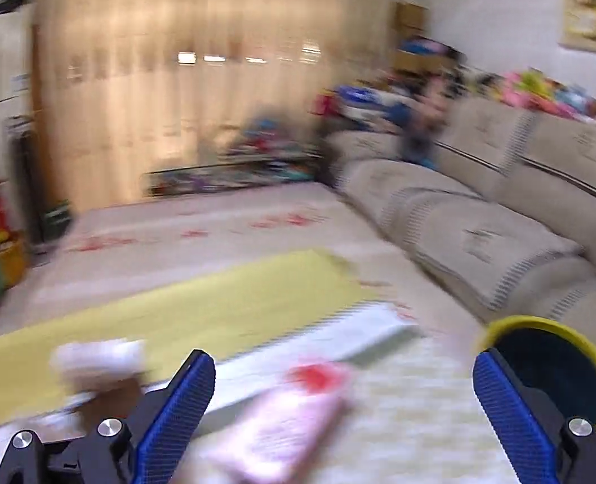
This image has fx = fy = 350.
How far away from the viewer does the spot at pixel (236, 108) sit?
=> 2.61 m
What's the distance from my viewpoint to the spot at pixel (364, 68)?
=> 2.65 m
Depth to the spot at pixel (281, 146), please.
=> 2.64 m
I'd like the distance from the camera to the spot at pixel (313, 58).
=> 2.53 m
